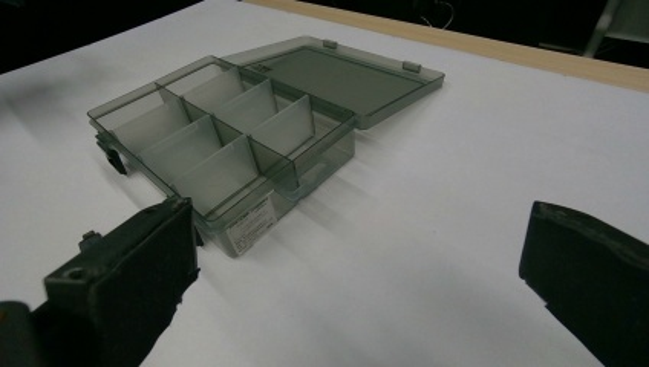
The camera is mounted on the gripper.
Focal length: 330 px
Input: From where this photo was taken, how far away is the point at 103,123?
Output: 0.290 m
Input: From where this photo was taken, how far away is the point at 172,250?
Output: 0.078 m
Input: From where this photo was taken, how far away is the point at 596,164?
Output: 0.238 m
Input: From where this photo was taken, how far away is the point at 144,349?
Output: 0.068 m
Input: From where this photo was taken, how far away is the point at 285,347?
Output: 0.174 m
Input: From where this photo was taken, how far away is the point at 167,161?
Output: 0.253 m
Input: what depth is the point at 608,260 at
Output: 0.061 m
